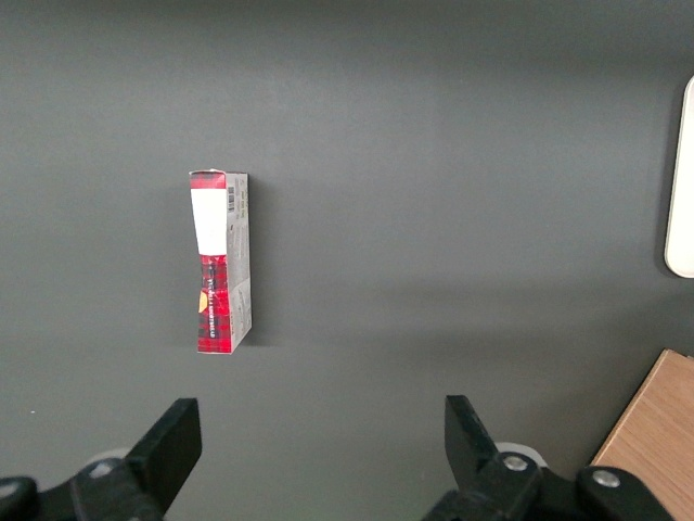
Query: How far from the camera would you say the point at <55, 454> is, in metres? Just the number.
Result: 0.617
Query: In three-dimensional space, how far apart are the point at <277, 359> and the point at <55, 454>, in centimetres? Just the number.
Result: 36.4
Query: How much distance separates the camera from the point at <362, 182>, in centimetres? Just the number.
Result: 54.2
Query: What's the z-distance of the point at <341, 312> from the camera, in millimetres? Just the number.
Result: 574
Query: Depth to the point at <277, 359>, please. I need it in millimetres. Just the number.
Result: 587
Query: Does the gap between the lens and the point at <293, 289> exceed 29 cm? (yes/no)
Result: Yes
